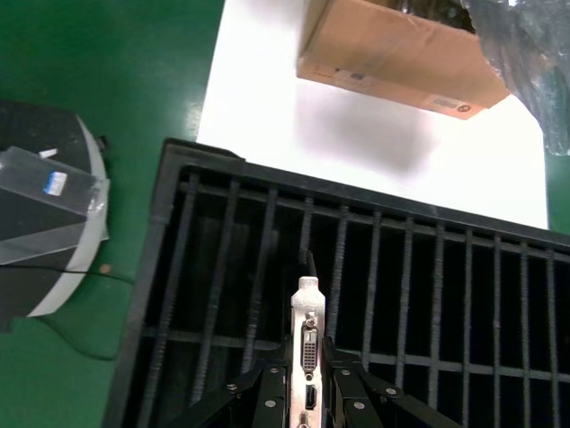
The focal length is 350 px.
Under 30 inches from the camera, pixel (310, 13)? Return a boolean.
True
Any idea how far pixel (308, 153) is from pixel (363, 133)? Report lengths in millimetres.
98 millimetres
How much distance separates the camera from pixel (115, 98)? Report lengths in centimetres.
115.2 centimetres
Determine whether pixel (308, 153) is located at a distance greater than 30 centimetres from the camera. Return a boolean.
True
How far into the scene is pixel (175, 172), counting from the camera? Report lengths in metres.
0.317 metres
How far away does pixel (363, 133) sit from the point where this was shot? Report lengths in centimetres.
54.7 centimetres
